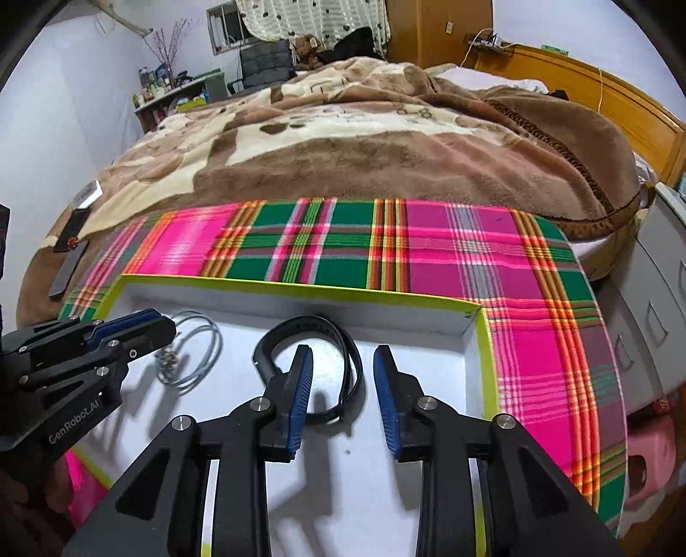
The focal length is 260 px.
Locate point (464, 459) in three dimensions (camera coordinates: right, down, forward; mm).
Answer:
(31, 44, 51)

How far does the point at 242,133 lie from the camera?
571 millimetres

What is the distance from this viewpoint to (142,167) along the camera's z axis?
565 mm

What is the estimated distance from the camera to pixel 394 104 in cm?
64.8

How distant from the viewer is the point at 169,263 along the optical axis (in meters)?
0.22

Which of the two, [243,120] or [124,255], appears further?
[243,120]

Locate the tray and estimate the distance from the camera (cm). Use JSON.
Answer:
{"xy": [299, 289], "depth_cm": 14.7}

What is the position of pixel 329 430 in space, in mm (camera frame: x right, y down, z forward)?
(-6, 76, 126)

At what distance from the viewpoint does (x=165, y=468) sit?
0.05m

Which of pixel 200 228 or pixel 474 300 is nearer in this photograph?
pixel 474 300

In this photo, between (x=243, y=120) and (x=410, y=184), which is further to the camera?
(x=243, y=120)

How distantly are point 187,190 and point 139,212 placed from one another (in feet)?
0.43

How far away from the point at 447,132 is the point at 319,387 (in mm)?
616

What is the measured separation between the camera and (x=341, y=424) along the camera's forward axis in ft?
0.42

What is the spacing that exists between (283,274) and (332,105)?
2.570ft

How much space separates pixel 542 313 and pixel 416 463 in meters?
0.14

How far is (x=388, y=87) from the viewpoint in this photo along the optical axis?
0.77 metres

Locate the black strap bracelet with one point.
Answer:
[312, 342]

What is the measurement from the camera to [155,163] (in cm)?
56.0
